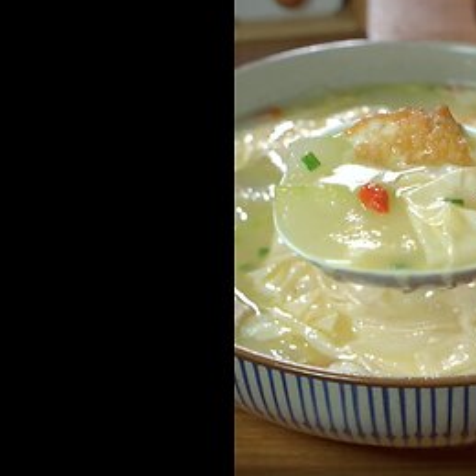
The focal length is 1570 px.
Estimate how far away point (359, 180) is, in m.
0.685
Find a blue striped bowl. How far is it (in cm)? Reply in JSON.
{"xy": [407, 396], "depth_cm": 64.8}
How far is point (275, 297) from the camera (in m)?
0.767
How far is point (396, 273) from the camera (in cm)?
66.6
